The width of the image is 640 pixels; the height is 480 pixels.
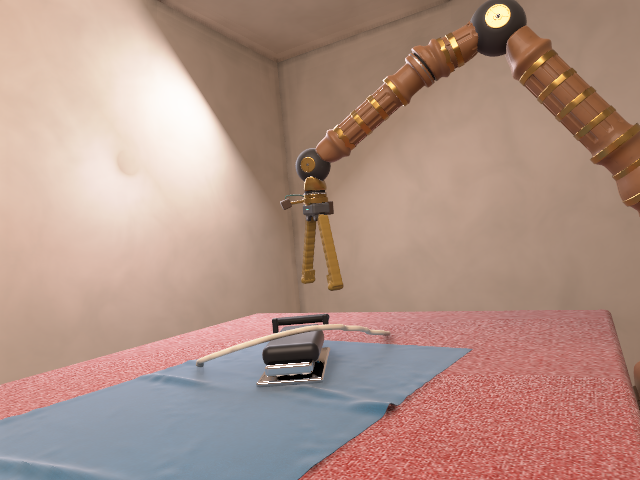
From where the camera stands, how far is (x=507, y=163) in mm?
2841

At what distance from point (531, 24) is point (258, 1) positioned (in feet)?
5.496

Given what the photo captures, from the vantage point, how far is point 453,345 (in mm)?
1362

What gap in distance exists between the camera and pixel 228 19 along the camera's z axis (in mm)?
2955

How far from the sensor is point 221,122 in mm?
3053

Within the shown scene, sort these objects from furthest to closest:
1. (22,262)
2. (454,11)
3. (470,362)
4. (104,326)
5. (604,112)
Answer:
1. (454,11)
2. (104,326)
3. (22,262)
4. (470,362)
5. (604,112)

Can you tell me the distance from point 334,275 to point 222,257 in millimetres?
1904

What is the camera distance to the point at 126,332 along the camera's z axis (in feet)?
7.511

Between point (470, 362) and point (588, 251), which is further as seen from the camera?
point (588, 251)

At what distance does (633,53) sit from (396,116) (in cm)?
139.4

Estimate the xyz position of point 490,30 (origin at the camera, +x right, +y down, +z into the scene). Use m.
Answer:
(0.384, -0.472, 1.015)

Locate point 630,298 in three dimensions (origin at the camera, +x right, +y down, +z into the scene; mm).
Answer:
(1749, 330, 2540)

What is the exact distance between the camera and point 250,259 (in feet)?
10.441

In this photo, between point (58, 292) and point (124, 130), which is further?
point (124, 130)

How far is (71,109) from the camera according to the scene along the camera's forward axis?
84.52 inches

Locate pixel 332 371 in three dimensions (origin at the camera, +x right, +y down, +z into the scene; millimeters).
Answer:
(33, 350, 1201)

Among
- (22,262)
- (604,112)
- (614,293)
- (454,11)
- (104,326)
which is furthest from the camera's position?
(454,11)

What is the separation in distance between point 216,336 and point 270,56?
2495 mm

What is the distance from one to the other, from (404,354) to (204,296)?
174.9cm

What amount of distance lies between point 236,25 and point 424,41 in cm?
128.1

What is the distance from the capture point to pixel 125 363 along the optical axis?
1.553 m

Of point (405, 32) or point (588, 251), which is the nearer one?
point (588, 251)

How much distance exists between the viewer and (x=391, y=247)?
3.252 meters
